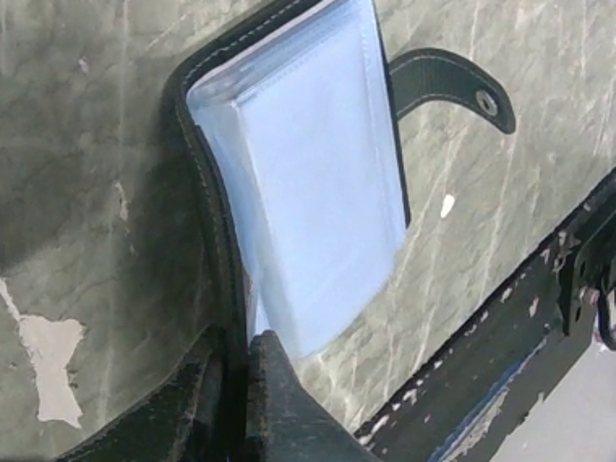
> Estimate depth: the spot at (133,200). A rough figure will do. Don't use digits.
One hundred seventy-eight millimetres.
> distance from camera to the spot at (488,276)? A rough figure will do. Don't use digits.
Three hundred forty-seven millimetres.
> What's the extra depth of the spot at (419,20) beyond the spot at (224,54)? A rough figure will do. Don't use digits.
Sixty-four millimetres.
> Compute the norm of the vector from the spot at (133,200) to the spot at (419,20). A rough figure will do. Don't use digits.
One hundred twenty-three millimetres.
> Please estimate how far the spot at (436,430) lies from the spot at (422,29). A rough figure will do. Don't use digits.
Two hundred four millimetres.
